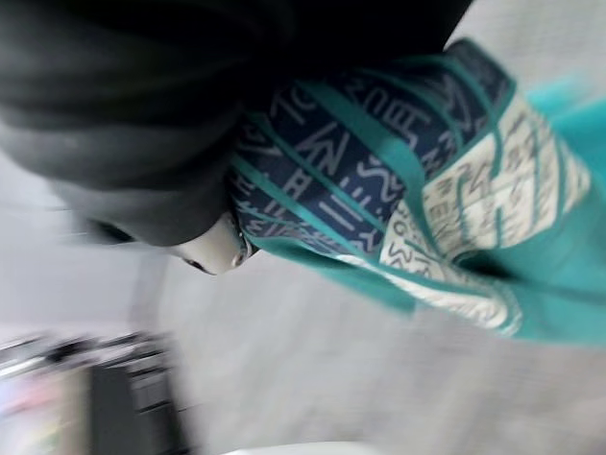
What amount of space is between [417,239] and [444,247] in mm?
19

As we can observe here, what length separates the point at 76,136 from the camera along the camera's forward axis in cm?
4.6

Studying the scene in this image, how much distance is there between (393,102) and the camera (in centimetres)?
7.6

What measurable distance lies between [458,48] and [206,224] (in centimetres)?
7.4

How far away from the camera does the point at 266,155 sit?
2.75 inches

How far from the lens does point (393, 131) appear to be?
3.13 inches

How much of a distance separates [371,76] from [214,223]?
0.173 feet

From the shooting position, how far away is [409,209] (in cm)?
8.0

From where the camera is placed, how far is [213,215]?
7.6 centimetres

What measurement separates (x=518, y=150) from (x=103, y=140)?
0.127m

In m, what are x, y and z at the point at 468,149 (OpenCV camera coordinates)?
(0.055, -0.026, 0.100)

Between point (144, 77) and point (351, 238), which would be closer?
point (144, 77)

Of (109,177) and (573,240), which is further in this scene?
(573,240)

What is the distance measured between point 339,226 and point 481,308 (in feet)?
0.249

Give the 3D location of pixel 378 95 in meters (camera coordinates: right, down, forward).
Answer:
(0.019, -0.033, 0.076)

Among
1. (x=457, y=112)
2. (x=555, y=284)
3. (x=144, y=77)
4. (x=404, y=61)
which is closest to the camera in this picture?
(x=144, y=77)

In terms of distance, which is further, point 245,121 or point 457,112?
point 457,112

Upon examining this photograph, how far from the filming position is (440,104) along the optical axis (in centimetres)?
7.6

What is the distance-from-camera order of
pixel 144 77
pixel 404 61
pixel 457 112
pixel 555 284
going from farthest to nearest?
pixel 555 284 → pixel 457 112 → pixel 404 61 → pixel 144 77

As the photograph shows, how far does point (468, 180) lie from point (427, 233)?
28 millimetres

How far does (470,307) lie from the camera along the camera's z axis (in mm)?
109

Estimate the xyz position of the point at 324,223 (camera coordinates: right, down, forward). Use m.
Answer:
(0.005, -0.001, 0.076)

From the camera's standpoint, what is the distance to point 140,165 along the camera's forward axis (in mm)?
53
